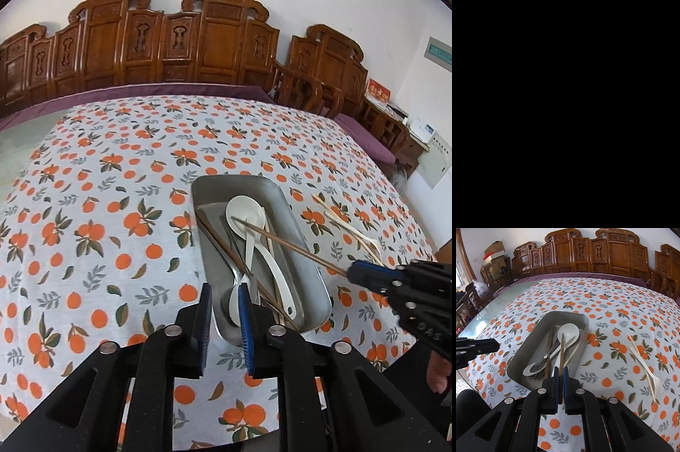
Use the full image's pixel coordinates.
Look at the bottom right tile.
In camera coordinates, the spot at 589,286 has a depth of 51.5 centimeters.
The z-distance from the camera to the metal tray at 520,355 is 22.2 centimeters.
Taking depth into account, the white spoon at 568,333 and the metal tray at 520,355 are 13.2 centimeters apart.
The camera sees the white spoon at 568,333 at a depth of 27.5 centimeters.
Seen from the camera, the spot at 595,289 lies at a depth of 48.0 centimeters.
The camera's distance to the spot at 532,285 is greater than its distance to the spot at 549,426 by 53.5 centimeters.
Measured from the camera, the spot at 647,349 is 22.9 centimeters away.
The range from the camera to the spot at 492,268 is 120.1 centimeters.
